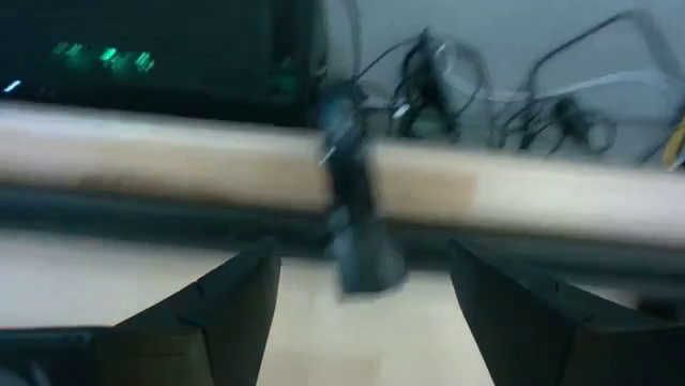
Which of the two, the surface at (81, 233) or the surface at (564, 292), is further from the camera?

The surface at (81, 233).

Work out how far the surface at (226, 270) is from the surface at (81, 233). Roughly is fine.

Approx. 4 in.

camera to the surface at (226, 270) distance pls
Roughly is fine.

Approx. 3 in.

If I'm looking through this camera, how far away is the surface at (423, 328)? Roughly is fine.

Approx. 7 in.

